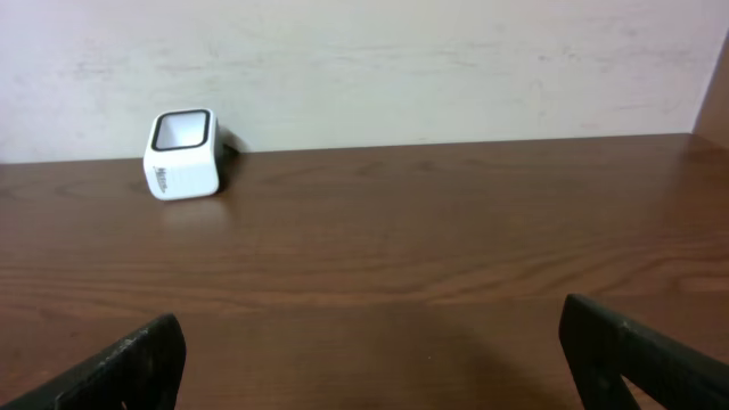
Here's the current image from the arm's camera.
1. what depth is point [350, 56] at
Roughly 53.6 centimeters
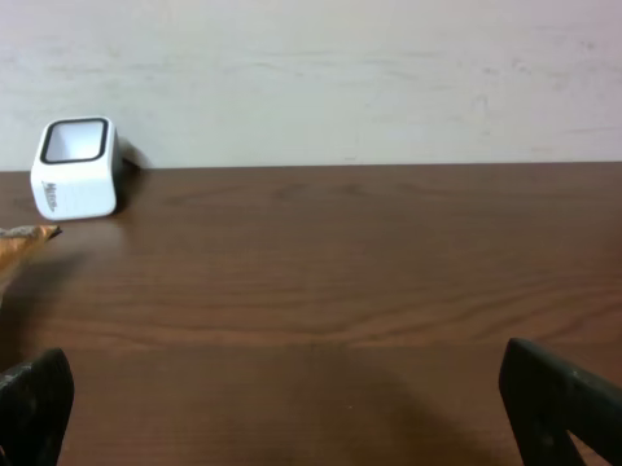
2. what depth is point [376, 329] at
Roughly 33.9 centimeters
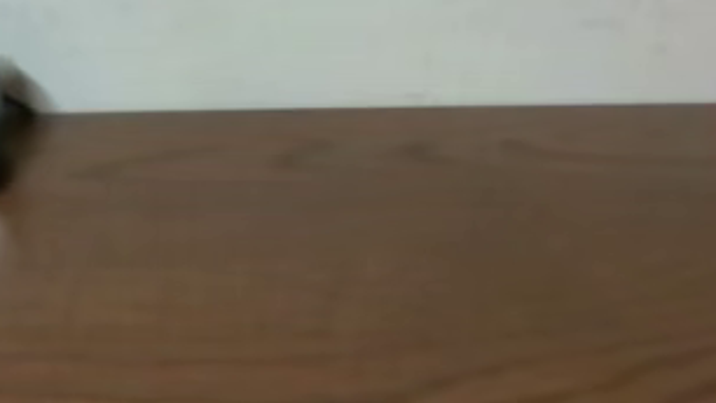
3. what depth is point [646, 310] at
Roughly 40.0 centimeters
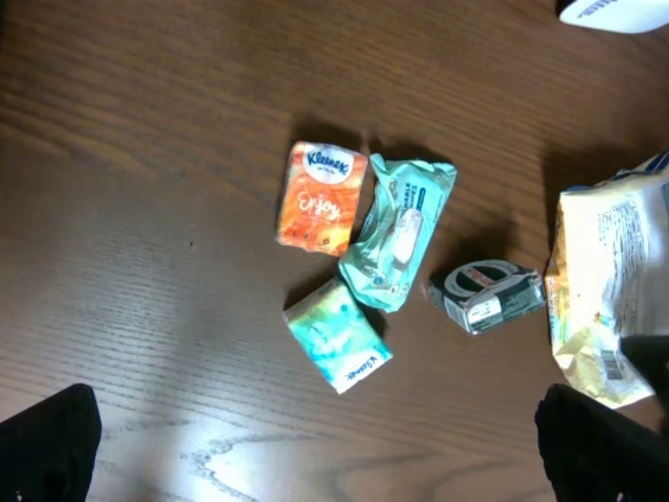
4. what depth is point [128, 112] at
Roughly 30.4 centimeters
